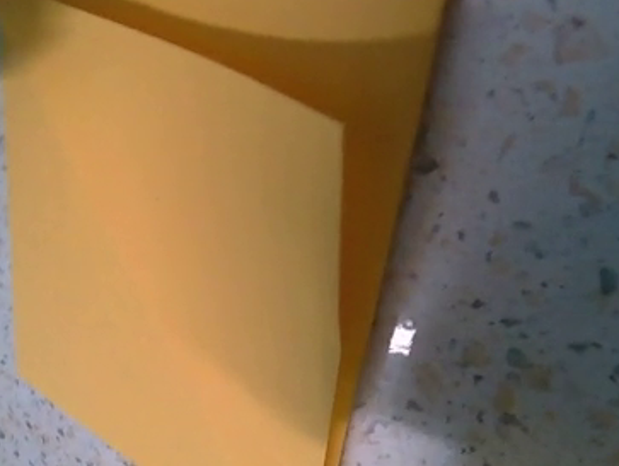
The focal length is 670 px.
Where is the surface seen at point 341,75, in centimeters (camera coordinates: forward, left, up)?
(9.2, -0.4, 2.1)

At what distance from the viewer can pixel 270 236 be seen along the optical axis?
0.11m

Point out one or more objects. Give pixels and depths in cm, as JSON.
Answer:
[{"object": "paper", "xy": [186, 272], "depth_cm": 12.2}]

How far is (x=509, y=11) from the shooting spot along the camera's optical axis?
0.08 meters

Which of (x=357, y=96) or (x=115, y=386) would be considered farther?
(x=115, y=386)

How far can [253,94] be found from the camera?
103mm

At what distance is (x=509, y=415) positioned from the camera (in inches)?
3.55

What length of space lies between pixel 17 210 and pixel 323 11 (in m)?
0.10

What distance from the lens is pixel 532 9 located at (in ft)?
0.25

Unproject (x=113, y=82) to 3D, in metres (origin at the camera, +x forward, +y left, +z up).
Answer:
(0.121, 0.035, 0.027)

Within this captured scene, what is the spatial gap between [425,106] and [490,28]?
0.040 feet

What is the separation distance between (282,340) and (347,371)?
0.01m

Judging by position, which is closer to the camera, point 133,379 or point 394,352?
point 394,352

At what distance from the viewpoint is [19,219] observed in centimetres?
15.3

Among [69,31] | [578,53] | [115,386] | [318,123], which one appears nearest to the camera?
[578,53]

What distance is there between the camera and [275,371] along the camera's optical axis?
11.4 centimetres

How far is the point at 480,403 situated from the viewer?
9.2 cm
